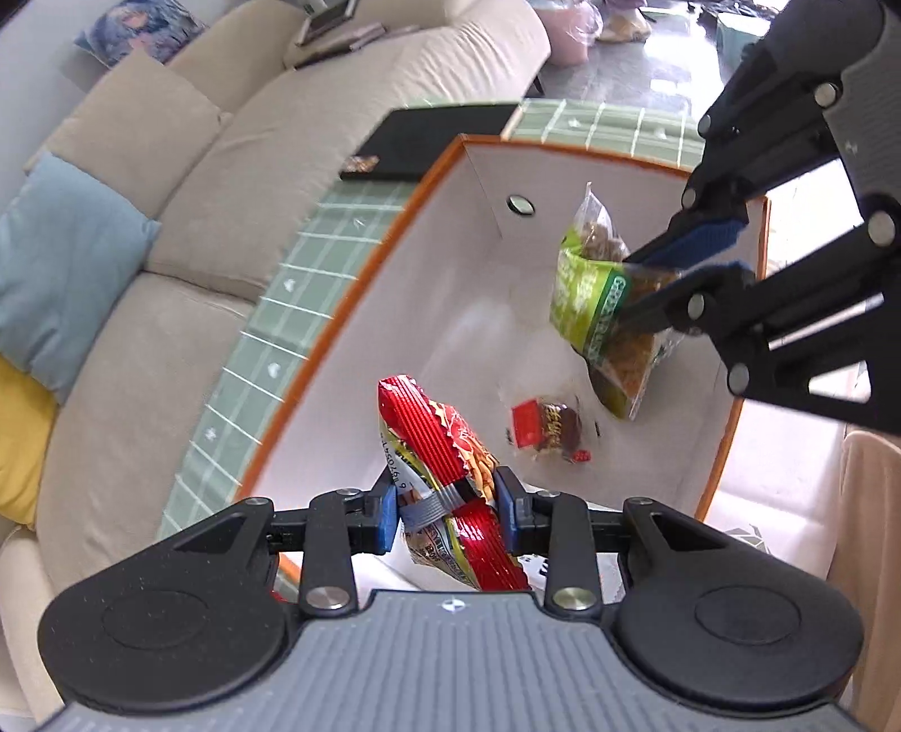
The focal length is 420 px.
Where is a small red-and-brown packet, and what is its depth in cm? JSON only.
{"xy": [549, 431], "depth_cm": 24.0}
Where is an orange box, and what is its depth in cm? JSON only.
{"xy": [361, 293], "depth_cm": 24.2}
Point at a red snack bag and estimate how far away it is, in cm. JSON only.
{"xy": [445, 445], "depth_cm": 12.3}
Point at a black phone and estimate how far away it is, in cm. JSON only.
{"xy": [434, 141], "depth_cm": 43.8}
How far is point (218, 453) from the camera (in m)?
0.384
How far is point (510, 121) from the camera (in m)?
0.412
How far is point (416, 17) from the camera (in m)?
0.699
